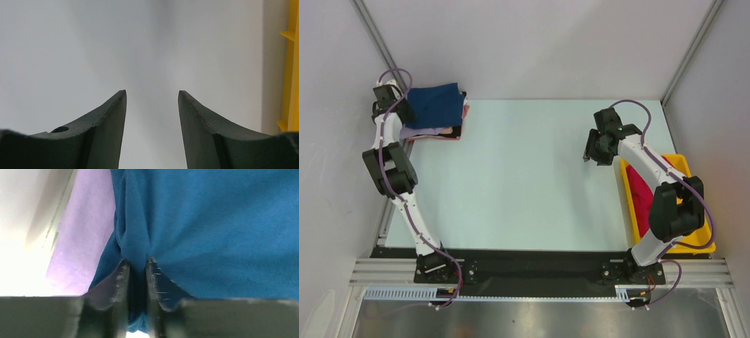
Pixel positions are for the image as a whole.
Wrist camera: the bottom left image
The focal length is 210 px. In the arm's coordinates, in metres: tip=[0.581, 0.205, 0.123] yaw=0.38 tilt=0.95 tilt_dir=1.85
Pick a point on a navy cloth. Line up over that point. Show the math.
Navy cloth: pixel (217, 198)
Going straight down, the gripper lands at: (137, 261)
Gap right in the picture ~ 0.063 m
Gap up in the picture ~ 0.047 m
Picture right, in the arm's axes = (cos(yaw), sin(yaw)) = (cos(0.38), sin(0.38)) = (0.929, 0.371)
Picture up, in the arm's axes = (-sin(yaw), cos(yaw)) = (-0.371, 0.929)
Move = gap right * picture right + gap up * picture up = 0.063 * (0.929, 0.371) + 0.047 * (-0.371, 0.929) = (0.041, 0.067) m
Target = tip + move = (0.581, 0.205) + (0.041, 0.067) = (0.622, 0.272) m
Length of the move = sqrt(0.041**2 + 0.067**2) = 0.079 m
Lined up already (within 0.02 m)? 0.079 >= 0.02, so no
